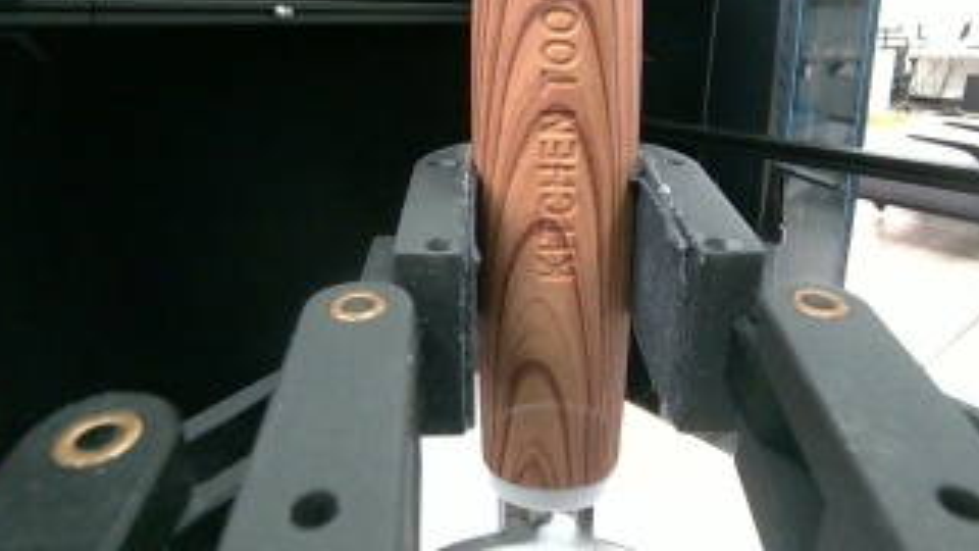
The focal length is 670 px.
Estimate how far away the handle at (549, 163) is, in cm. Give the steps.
Actual size: about 2.3 cm
Opposite edges: (475, 163), (634, 163)
Apparent size = 634 - 475 = 159 px
Distance = focal length * actual size / apparent size = 670 * 2.3 / 159 = 9.7 cm
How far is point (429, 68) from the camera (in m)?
1.267
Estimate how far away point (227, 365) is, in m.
1.144
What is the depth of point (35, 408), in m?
0.971
